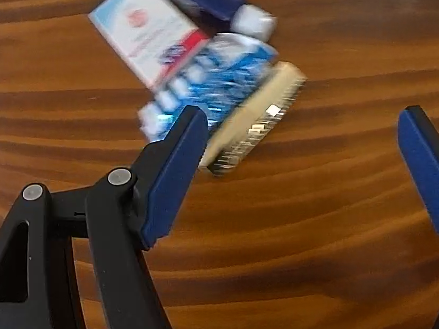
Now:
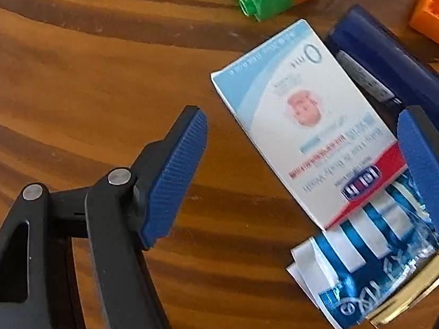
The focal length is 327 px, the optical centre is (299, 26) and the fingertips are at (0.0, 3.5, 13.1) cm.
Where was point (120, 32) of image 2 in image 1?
[51, 15]
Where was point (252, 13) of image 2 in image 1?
out of view
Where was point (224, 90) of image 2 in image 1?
[96, 19]
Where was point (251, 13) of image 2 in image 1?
out of view
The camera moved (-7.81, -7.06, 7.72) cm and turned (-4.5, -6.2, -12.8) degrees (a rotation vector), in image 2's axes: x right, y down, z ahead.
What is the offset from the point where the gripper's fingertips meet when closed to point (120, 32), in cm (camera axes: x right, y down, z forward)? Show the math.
In image 1: (51, 15)
Lens distortion: too large to triangulate
Depth ≈ 14.7 cm
Right of the camera ≈ -9.0 cm
Down from the camera ≈ 0.3 cm
Offset = (right, down, depth) - fingertips = (-9.0, 0.3, 14.7) - (0.0, 3.5, 13.1) = (-9.0, -3.2, 1.6) cm
Would closing now pinch that exact spot? no
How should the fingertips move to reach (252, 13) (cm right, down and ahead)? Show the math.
In image 1: out of view, so can't triangulate
Depth ≈ 15.3 cm
Right of the camera = (x - centre x) · depth / focal length = (252 - 299) · 15.3 / 327 = -2.2 cm
Down from the camera = (y - centre y) · depth / focal length = (13 - 26) · 15.3 / 327 = -0.6 cm
Offset = (right, down, depth) - fingertips = (-2.2, -0.6, 15.3) - (0.0, 3.5, 13.1) = (-2.2, -4.1, 2.2) cm
Would closing now pinch that exact spot? no
